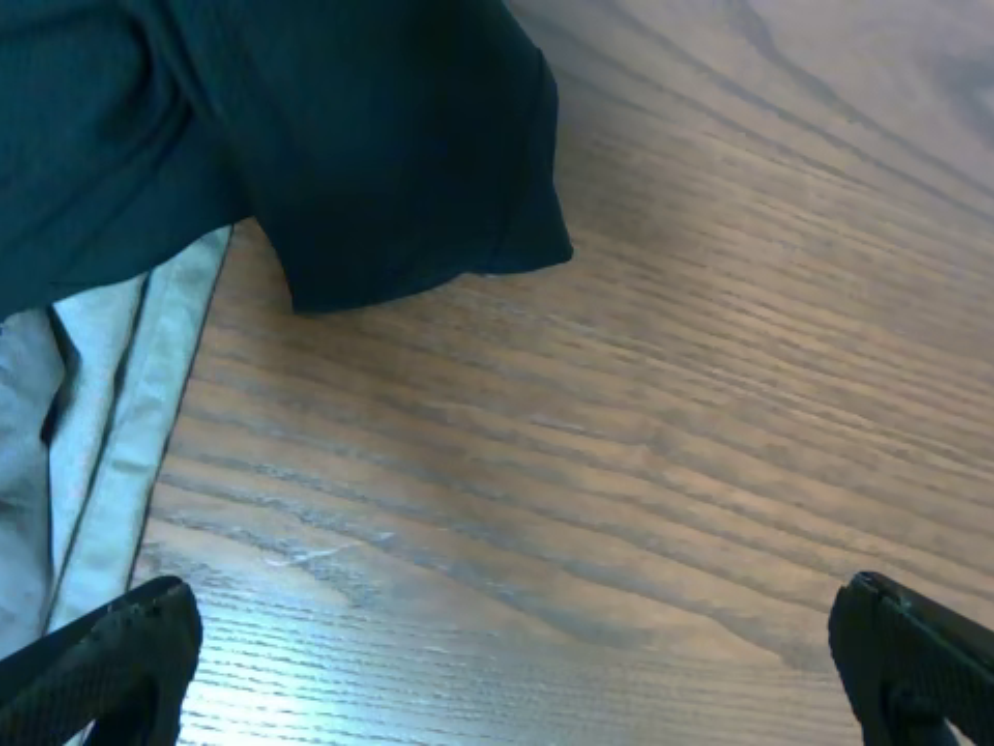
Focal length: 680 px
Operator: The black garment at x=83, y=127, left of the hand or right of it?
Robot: Left.
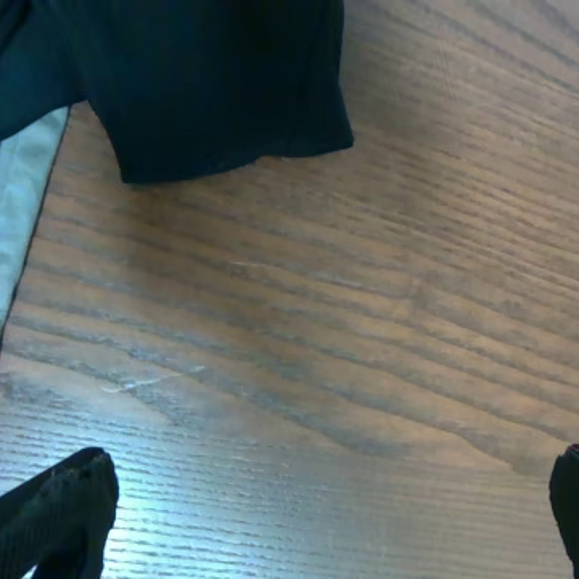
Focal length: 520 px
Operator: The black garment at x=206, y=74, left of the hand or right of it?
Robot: Left.
